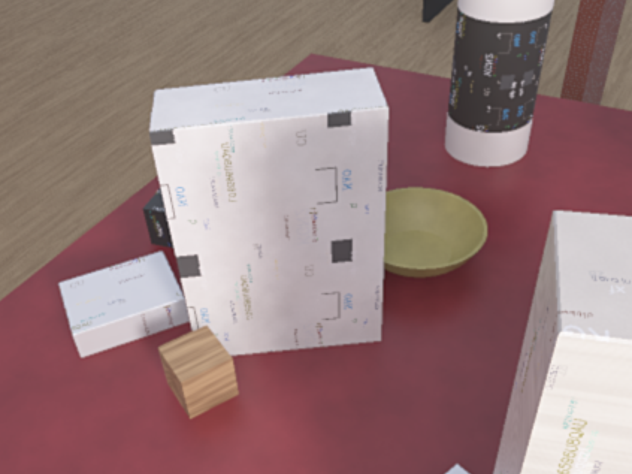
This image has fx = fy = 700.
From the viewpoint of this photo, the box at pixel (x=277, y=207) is 47.9 cm away.
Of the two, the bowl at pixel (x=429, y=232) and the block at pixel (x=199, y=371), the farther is the bowl.
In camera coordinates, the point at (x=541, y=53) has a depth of 70.8 cm.
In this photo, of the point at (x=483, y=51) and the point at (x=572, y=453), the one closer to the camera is the point at (x=572, y=453).
